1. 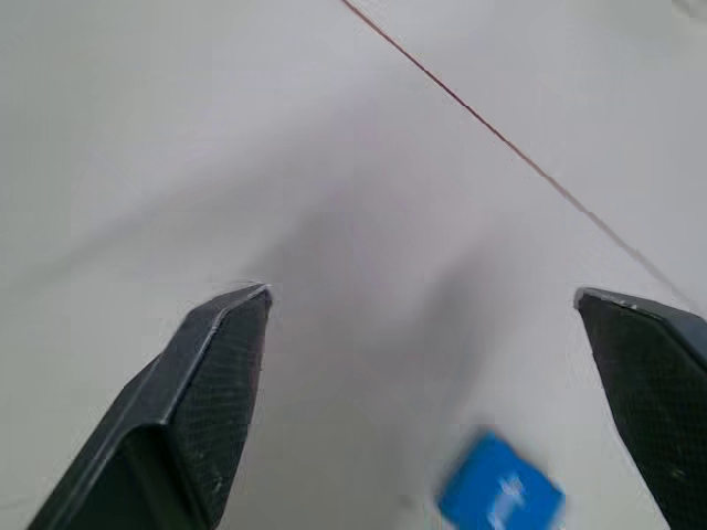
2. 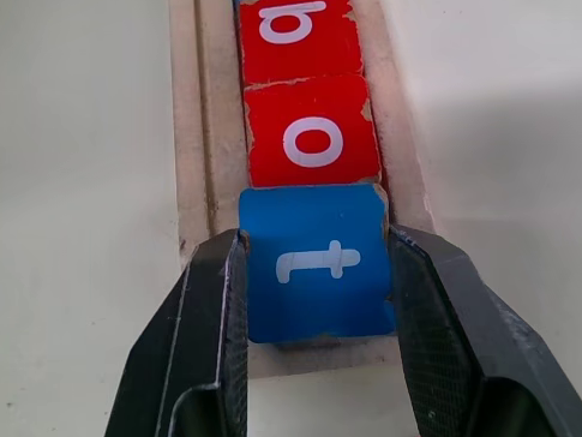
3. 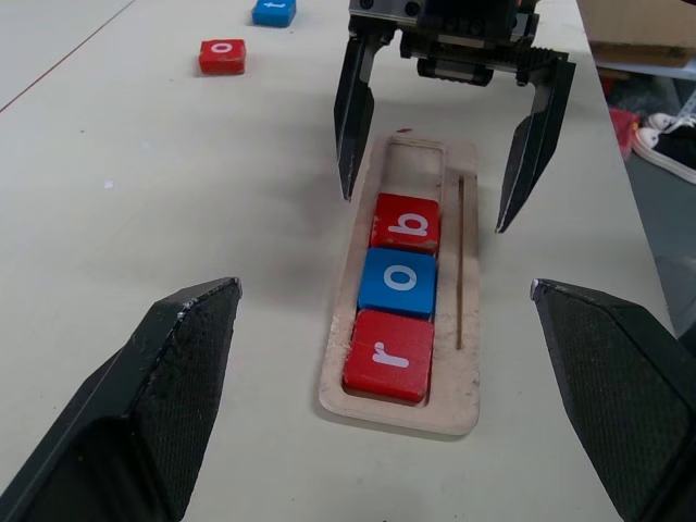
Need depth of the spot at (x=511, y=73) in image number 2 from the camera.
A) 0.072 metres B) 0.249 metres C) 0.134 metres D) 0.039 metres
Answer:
C) 0.134 metres
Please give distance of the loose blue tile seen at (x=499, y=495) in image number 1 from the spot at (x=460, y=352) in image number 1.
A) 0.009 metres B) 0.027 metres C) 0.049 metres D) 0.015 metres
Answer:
C) 0.049 metres
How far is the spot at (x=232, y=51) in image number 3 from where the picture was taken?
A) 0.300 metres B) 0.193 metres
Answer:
A) 0.300 metres
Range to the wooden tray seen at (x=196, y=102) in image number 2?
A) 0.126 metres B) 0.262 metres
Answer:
A) 0.126 metres
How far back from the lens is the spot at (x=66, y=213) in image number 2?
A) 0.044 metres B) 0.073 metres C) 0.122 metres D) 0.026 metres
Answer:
C) 0.122 metres
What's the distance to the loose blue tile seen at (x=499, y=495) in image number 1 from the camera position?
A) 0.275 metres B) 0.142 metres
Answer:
B) 0.142 metres
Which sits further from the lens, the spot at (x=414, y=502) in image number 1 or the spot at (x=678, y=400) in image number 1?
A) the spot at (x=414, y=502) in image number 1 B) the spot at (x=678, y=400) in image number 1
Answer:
A) the spot at (x=414, y=502) in image number 1
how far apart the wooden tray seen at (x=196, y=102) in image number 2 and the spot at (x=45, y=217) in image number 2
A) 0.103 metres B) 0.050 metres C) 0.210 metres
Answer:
B) 0.050 metres
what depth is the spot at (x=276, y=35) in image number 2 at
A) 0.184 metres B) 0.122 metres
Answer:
B) 0.122 metres
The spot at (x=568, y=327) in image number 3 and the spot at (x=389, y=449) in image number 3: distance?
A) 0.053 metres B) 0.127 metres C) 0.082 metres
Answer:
C) 0.082 metres
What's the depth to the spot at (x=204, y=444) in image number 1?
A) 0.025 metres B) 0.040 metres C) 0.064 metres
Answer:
C) 0.064 metres
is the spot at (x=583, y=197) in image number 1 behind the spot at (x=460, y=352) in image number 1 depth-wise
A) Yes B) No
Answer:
A) Yes
